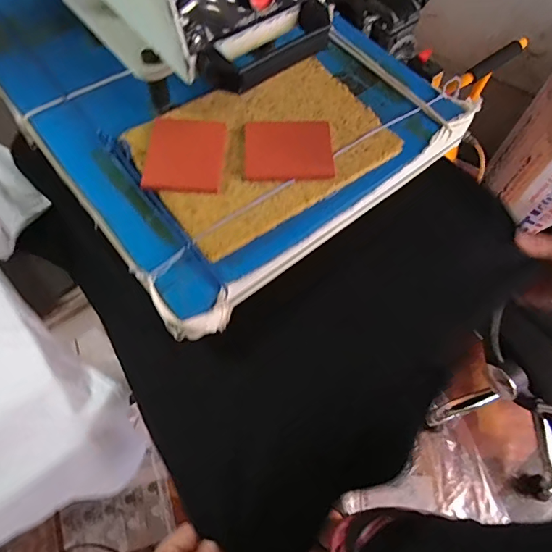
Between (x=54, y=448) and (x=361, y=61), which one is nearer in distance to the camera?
(x=54, y=448)

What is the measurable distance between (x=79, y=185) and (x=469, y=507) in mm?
1338

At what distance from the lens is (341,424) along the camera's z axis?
479mm

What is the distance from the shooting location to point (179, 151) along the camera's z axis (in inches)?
17.96

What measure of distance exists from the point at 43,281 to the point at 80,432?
0.841ft

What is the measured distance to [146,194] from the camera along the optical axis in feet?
1.434

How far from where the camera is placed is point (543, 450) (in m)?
1.259

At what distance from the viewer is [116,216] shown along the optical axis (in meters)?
0.438

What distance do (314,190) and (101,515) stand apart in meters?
1.222

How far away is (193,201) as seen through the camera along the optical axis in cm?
43.1

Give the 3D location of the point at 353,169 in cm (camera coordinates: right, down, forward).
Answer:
(8.1, -11.1, 45.8)

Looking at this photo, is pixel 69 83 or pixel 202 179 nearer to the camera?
pixel 202 179

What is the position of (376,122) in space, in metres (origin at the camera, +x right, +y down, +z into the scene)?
(0.111, -0.170, 0.488)

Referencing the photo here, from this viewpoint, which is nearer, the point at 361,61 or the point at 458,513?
the point at 361,61

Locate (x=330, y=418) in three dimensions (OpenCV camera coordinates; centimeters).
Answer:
(6.0, 15.5, 48.0)

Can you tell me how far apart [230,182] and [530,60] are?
1.284 m

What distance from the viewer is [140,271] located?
0.410 meters

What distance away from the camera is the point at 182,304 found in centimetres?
39.8

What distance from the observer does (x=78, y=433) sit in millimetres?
472

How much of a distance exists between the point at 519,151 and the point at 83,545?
166.7 cm

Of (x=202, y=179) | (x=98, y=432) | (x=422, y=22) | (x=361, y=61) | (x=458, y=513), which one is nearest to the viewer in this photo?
(x=202, y=179)

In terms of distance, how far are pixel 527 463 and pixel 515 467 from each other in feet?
0.149

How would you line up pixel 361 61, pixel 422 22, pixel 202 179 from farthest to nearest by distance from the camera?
pixel 422 22, pixel 361 61, pixel 202 179
